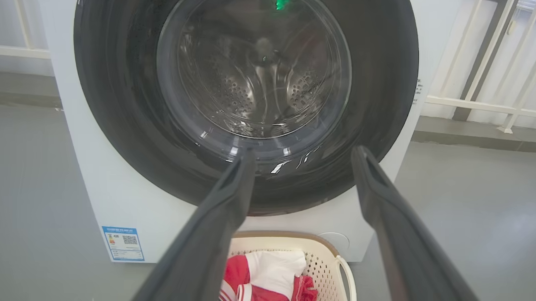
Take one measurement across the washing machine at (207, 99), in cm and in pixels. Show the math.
Actual size ≈ 59.8 cm
Opposite edges: (62, 99), (423, 99)
Size in the image = 423 - 62 = 361 px
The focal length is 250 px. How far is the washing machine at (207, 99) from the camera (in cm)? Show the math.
Distance from the camera = focal length × actual size / size in the image = 250 × 59.8 / 361 = 41.4 cm
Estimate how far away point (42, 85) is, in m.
1.164
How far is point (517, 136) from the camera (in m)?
1.605
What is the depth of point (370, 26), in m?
0.343
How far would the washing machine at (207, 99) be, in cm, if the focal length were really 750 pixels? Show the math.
Distance from the camera = focal length × actual size / size in the image = 750 × 59.8 / 361 = 124.2 cm
